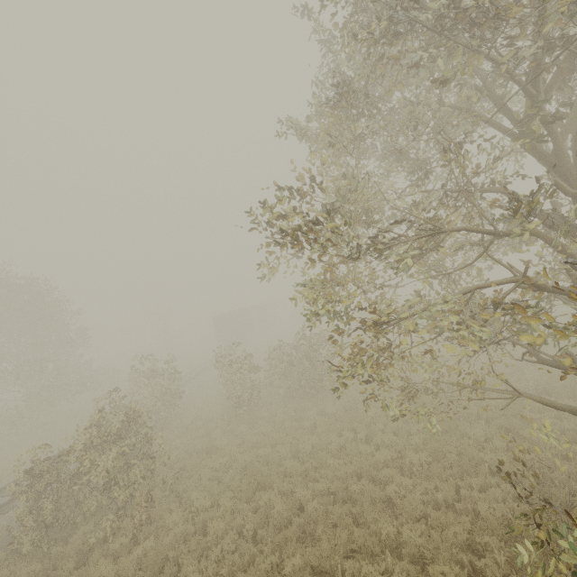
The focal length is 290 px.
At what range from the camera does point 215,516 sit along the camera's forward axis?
9039 millimetres

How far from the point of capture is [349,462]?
1070 cm

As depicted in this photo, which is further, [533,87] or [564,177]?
[564,177]

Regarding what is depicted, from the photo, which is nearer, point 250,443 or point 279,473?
point 279,473

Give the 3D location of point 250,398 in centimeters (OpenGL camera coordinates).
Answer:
(-231, -666, -1739)

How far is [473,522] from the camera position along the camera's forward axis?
7.40m

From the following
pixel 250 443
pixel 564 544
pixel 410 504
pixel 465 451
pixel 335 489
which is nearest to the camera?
pixel 564 544

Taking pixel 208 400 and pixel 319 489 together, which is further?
pixel 208 400

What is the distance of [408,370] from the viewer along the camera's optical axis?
24.3 ft

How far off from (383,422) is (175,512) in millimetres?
8654

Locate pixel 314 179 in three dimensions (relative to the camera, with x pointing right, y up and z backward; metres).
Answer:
(0.48, 2.05, -5.44)

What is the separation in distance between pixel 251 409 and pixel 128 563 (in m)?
9.55

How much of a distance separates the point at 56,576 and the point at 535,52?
54.1ft

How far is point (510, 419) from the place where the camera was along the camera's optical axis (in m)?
11.1

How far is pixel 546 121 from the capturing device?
16.4ft

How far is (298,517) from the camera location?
28.7ft

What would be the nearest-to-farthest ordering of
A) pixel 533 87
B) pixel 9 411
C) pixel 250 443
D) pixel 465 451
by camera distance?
pixel 533 87
pixel 465 451
pixel 250 443
pixel 9 411

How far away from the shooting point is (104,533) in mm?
9062

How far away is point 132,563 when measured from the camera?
793 cm

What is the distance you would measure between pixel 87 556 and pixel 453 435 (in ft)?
41.7

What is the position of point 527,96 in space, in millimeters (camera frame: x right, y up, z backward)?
(4456, 3584, -5371)

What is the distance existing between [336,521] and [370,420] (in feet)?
19.3
